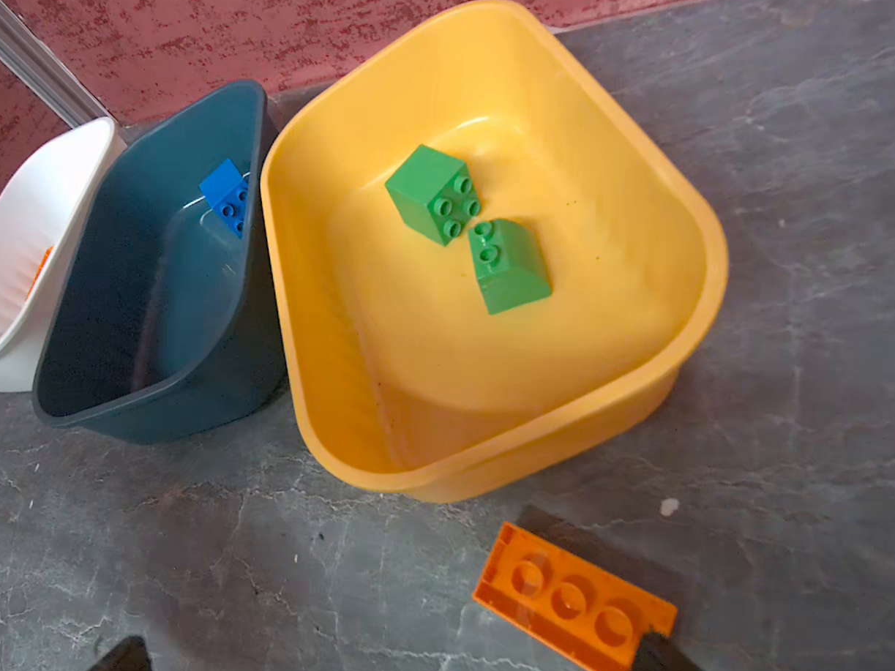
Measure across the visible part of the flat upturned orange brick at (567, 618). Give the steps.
Physical size ≈ 3.2 cm
Endpoints: (552, 648), (595, 565)
Size in the image = sqrt((595 - 552)^2 + (648 - 565)^2) = 93 px
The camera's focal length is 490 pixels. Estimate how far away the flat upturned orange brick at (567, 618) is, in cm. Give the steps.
Distance = focal length * physical size / size in the image = 490 * 3.2 / 93 = 16.9 cm
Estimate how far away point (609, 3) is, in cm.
33.4
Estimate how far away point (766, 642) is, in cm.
16.2
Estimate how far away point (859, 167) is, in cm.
21.0
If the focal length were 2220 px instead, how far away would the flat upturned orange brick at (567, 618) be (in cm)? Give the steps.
Distance = focal length * physical size / size in the image = 2220 * 3.2 / 93 = 76.4 cm
